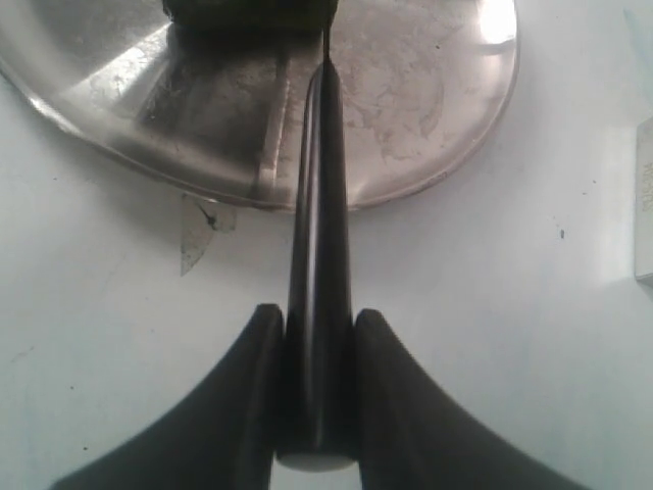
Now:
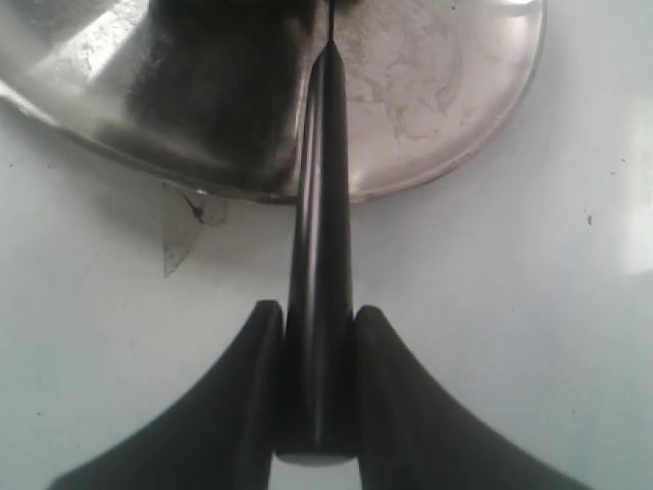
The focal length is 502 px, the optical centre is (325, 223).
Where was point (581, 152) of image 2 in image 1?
[552, 174]
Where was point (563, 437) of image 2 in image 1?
[538, 427]
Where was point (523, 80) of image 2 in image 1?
[499, 109]
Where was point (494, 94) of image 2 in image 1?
[472, 121]
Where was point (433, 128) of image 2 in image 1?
[417, 150]
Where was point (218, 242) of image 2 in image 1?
[227, 246]
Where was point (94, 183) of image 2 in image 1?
[121, 193]
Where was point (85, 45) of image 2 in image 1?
[116, 77]
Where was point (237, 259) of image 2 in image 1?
[243, 261]
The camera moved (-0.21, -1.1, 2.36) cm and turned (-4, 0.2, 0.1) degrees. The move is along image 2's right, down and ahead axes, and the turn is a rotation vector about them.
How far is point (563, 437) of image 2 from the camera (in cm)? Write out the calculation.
In image 1: (538, 427)
Lens distortion: small
Without the rotation = (538, 427) rotated by (4, -0.2, -0.1) degrees = (531, 387)
Parallax in y = 387 − 437 = -50 px
Pixels from centre = 387 − 223 = 164 px
Depth = (focal length × move down − pixels from centre × move ahead) ÷ parallax = (502 × (-1.1) − 164 × 2.36) ÷ (-50) = (-552.2 − 387.04) ÷ (-50) = -939.24 ÷ (-50) = 18.8 cm
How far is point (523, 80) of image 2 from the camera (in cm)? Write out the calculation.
In image 1: (499, 109)
Lens distortion: small
Without the rotation = (499, 109) rotated by (4, -0.2, -0.1) degrees = (500, 71)
Parallax in x = 500 − 523 = -23 px
Pixels from centre = 500 − 325 = 175 px
Depth = (focal length × move right − pixels from centre × move ahead) ÷ parallax = (502 × (-0.21) − 175 × 2.36) ÷ (-23) = (-105.42 − 413) ÷ (-23) = -518.42 ÷ (-23) = 22.5 cm
